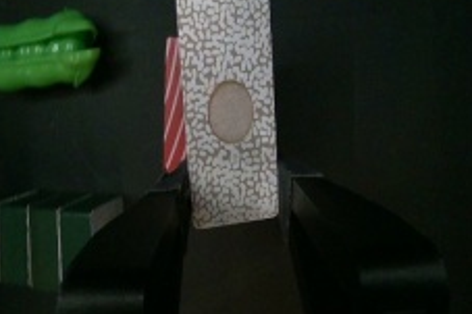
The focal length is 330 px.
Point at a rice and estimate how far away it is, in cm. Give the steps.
Location: (227, 98)
Opposite edges: (186, 109), (273, 104)
Size in the image = sqrt((273 - 186)^2 + (109 - 104)^2) = 87 px
True size ≈ 3.4 cm
Depth = focal length * true size / size in the image = 330 * 3.4 / 87 = 12.9 cm
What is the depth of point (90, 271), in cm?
7.4
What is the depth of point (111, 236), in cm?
8.7
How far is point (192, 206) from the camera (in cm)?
12.9
